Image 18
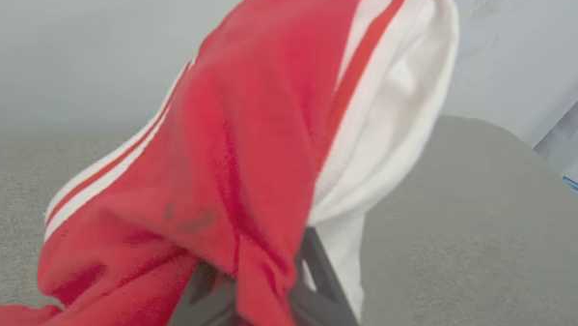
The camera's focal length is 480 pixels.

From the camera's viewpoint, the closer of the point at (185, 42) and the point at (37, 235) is the point at (37, 235).
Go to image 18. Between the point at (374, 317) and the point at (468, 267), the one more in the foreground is the point at (374, 317).
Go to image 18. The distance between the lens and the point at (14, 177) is 0.35 m.
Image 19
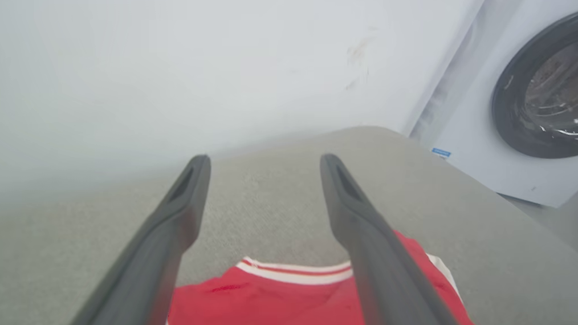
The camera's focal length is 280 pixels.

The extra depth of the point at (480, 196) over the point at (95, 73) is 0.14 m.
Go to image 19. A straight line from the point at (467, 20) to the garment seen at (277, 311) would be 0.90 m long.
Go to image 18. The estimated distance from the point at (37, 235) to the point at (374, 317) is 0.25 m.
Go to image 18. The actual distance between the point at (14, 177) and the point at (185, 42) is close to 0.26 m.
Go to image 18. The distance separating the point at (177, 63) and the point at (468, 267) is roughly 0.38 m.
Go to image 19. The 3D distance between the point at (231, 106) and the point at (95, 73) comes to 0.21 m.
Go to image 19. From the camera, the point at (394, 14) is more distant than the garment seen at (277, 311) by 0.35 m.
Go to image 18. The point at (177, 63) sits 0.55 m from the camera.
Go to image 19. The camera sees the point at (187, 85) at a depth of 0.43 m.
